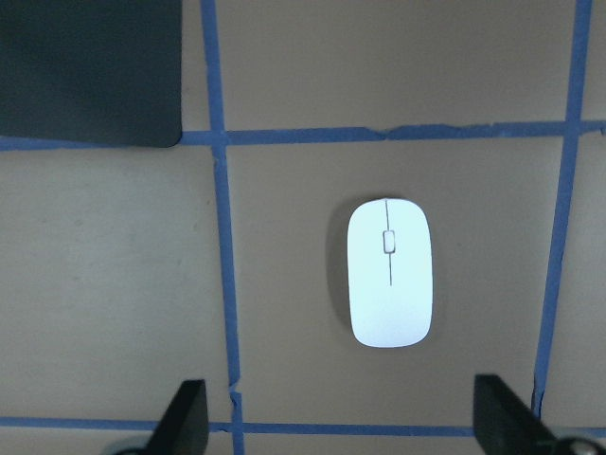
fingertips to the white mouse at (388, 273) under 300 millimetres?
Yes
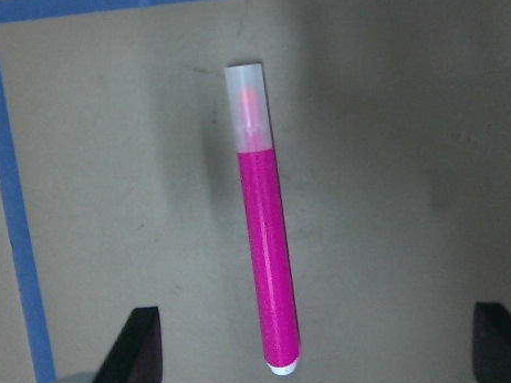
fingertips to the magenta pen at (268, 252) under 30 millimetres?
No
